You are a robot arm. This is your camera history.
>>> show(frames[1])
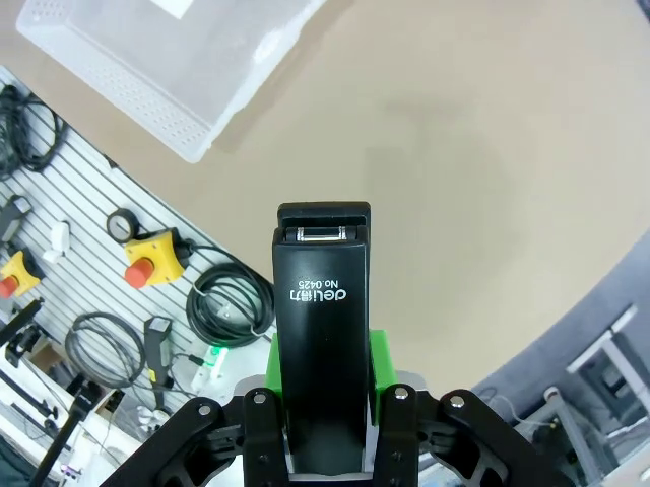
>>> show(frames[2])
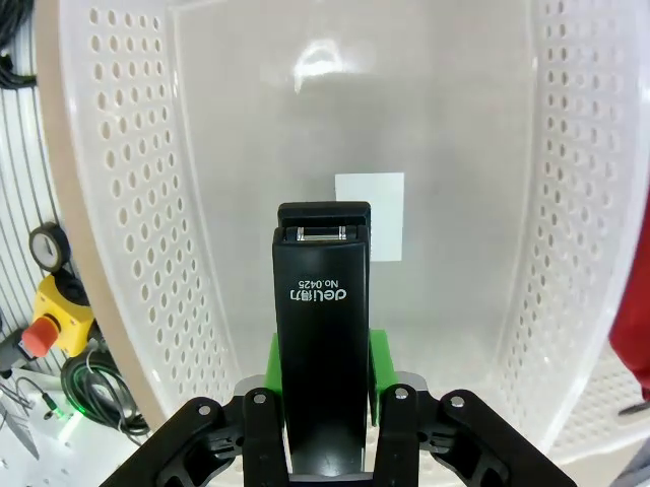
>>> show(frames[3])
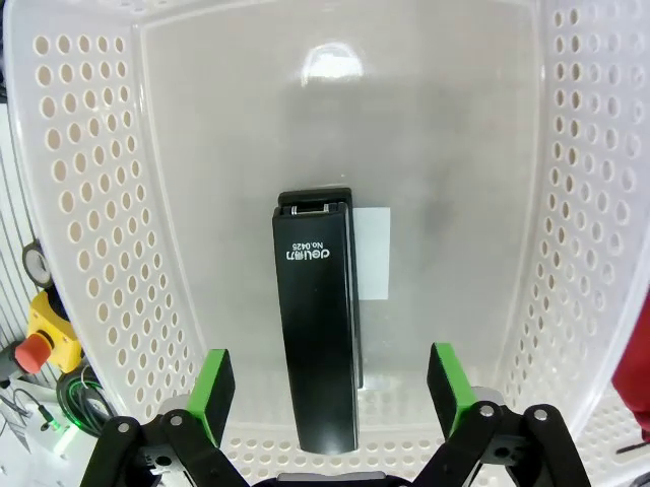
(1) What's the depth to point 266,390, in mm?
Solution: 222 mm
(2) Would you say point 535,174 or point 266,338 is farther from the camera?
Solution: Point 266,338
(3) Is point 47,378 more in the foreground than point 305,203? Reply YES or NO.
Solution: NO
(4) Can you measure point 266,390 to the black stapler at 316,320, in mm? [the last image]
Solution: 107 mm
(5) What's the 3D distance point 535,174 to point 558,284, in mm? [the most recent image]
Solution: 53 mm
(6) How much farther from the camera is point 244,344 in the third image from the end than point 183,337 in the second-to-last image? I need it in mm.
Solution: 435 mm
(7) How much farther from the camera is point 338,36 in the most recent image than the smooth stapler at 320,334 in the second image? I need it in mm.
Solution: 32 mm
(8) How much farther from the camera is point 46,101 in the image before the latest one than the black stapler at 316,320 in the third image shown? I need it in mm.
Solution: 28 mm
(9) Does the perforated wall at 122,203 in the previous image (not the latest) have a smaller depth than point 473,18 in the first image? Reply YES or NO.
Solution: YES
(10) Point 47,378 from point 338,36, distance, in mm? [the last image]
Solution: 629 mm
